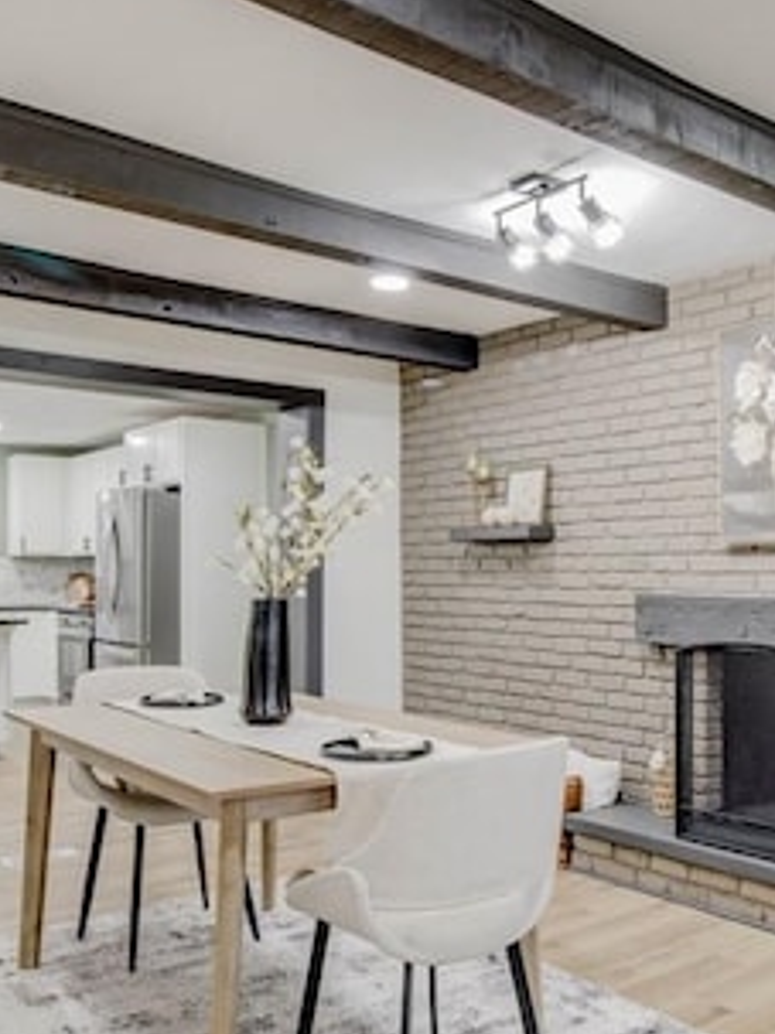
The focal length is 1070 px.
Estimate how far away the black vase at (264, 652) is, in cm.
295.9
